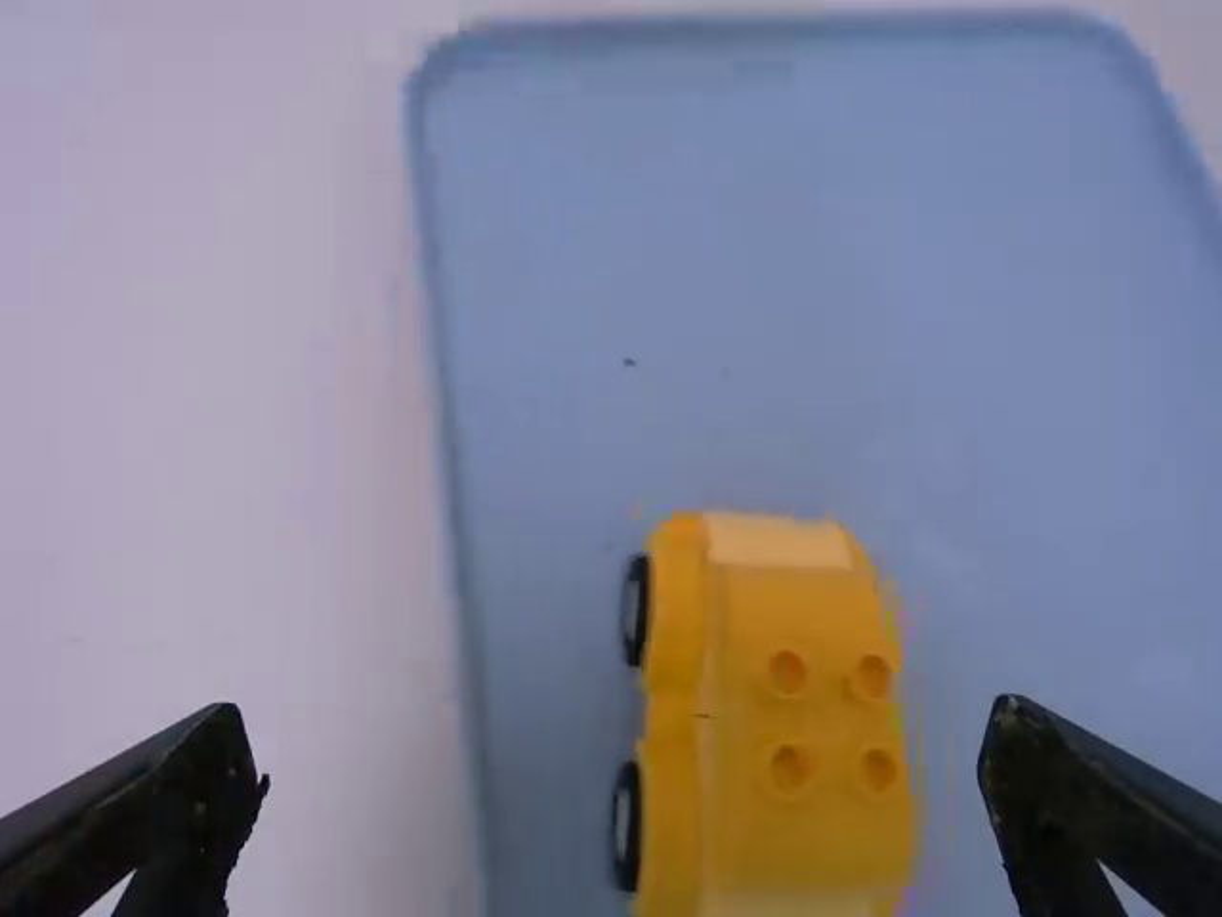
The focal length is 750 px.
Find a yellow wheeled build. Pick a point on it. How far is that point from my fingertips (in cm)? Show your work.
Where the fingertips would meet: pixel (618, 742), depth ≈ 9.5 cm
Yellow wheeled build: pixel (760, 803), depth ≈ 12.8 cm
Forward = object depth − fingertip depth = 12.8 − 9.5 = 3.3 cm
Right of the fingertips ≈ 2.5 cm
Down from the fingertips ≈ 2.3 cm
Straight-line distance = √(forward² + right² + down²) = √(3.3² + 2.5² + 2.3²) = 4.7 cm
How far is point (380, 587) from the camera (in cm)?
19.1
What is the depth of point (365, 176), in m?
0.228
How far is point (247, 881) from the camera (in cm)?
16.8
